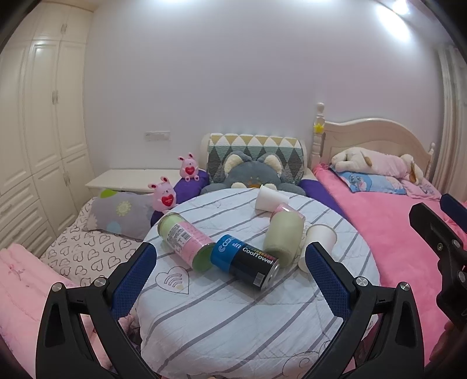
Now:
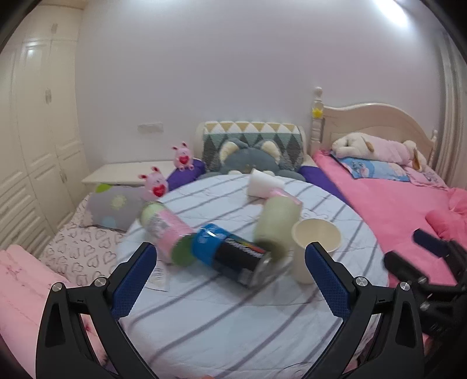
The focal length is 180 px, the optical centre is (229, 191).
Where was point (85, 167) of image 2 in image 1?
[88, 171]
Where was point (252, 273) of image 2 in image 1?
[265, 277]
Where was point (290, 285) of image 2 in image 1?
[295, 287]
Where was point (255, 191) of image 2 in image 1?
[262, 206]
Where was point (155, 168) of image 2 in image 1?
[164, 178]
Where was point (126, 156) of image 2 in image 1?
[130, 163]
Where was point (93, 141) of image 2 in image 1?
[98, 145]
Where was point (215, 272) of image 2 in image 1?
[231, 276]
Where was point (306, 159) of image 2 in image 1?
[306, 172]
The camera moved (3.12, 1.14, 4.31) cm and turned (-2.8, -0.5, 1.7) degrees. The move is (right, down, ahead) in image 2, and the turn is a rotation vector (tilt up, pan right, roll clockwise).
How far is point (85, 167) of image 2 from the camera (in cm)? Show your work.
In image 1: (88, 171)
Lens distortion: too large to triangulate
Depth ≈ 147.3 cm
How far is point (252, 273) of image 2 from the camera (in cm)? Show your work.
In image 1: (265, 277)
Lens distortion: too large to triangulate
Depth ≈ 21.0 cm
